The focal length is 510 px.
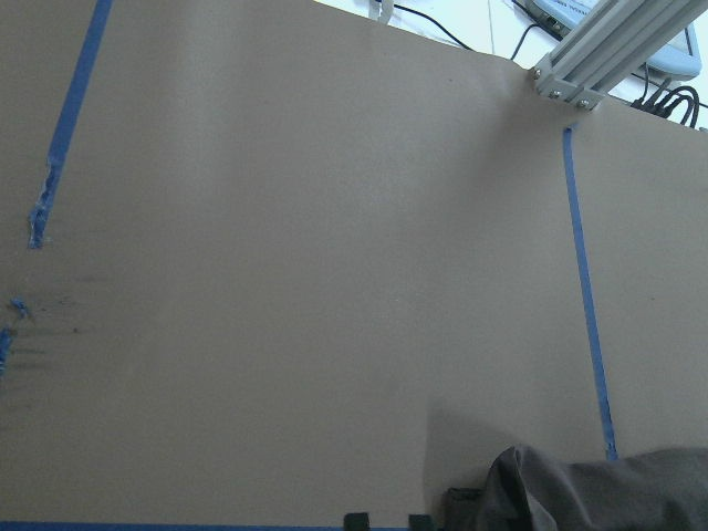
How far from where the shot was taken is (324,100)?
399 millimetres

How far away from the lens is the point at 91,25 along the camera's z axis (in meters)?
0.352

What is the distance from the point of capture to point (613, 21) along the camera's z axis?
405 millimetres

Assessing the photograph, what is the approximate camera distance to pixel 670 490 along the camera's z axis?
361 millimetres

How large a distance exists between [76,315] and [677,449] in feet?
1.427

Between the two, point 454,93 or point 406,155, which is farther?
point 454,93

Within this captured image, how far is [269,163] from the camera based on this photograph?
363mm

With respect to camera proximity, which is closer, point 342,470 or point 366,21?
point 342,470

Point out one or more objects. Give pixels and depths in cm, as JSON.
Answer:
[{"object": "shirt", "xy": [597, 488], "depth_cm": 34.9}]

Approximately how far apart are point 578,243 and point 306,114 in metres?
0.252

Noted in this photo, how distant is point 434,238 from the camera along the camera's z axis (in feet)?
1.278

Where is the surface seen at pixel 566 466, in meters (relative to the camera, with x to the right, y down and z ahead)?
(0.148, 0.138, 0.359)

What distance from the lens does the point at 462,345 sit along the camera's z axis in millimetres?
365

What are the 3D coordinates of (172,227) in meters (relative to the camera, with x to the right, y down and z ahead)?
(-0.114, -0.026, 0.322)

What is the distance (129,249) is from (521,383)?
0.916ft

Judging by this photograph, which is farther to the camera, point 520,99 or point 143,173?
point 520,99

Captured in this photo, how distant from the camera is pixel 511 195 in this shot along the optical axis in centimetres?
43.3

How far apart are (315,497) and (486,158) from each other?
29.8 centimetres
